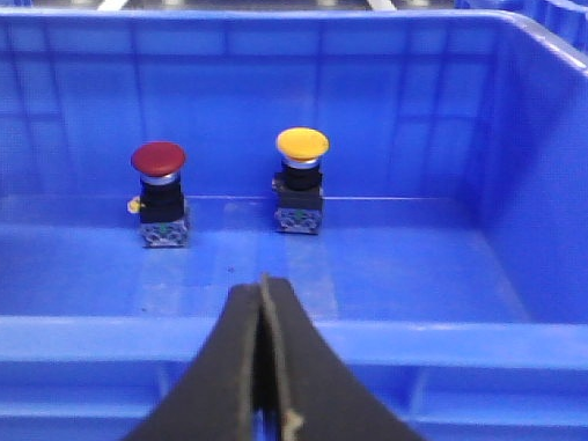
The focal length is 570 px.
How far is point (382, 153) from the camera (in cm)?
44.9
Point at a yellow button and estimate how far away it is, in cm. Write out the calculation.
Position in the image: (300, 146)
Edges: (277, 145), (329, 145)
Size in pixels = 329 - 277 = 52 px
Real size ≈ 3.7 cm
Distance from the camera = focal length × real size / size in pixels = 570 × 3.7 / 52 = 40.6 cm
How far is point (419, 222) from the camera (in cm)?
44.3
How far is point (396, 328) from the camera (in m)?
0.148
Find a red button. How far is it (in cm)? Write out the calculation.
Position in the image: (159, 160)
Edges: (131, 159), (185, 159)
Size in pixels = 185 - 131 = 54 px
Real size ≈ 3.7 cm
Distance from the camera = focal length × real size / size in pixels = 570 × 3.7 / 54 = 39.1 cm
